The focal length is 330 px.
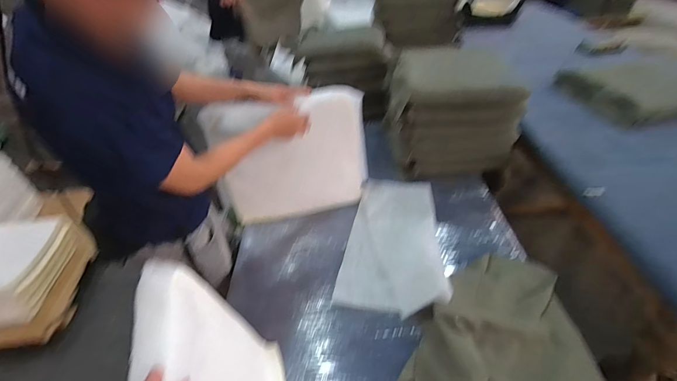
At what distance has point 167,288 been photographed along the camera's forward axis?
0.512m

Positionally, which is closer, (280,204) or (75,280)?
(280,204)

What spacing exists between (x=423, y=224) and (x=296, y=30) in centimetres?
144.5

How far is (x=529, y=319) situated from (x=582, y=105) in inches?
43.68

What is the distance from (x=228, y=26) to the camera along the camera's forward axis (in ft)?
6.107

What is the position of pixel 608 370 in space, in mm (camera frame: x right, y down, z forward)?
(918, 614, 1122)

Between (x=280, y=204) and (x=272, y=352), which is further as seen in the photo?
(x=280, y=204)

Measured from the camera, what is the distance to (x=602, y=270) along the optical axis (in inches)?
50.47

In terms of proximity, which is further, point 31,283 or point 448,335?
point 31,283

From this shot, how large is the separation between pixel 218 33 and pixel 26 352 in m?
1.845

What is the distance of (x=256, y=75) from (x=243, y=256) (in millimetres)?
1225

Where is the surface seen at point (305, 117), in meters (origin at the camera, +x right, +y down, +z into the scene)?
(-0.096, -0.212, 0.959)

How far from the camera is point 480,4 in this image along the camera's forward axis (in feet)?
7.430

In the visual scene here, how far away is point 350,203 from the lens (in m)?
1.170

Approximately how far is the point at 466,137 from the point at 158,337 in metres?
1.069

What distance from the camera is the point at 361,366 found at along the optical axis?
30.82 inches

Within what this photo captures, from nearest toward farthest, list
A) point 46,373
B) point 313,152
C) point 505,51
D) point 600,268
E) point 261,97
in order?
point 261,97, point 313,152, point 600,268, point 46,373, point 505,51

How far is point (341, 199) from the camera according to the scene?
1138mm

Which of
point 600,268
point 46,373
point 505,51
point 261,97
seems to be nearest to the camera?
point 261,97

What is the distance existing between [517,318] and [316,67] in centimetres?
125.0

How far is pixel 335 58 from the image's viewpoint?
1479mm

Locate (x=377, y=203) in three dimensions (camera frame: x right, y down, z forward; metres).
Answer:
(0.139, 0.046, 1.158)

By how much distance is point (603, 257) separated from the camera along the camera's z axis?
1298 mm
